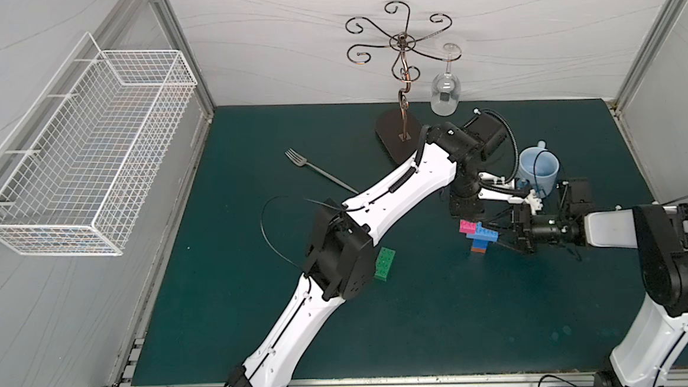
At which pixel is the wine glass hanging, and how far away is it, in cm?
(446, 92), 100.3 cm
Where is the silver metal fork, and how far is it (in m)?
(296, 158), 1.133 m
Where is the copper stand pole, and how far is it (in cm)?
(402, 45), 91.6 cm
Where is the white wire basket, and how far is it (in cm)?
(78, 168), 69.9 cm
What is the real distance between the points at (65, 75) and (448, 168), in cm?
65.6
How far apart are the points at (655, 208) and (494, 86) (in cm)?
70.4
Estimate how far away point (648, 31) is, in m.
1.09
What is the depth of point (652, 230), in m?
0.54
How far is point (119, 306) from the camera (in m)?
0.86
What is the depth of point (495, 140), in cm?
76.0
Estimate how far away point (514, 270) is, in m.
0.94
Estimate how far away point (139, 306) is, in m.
0.92
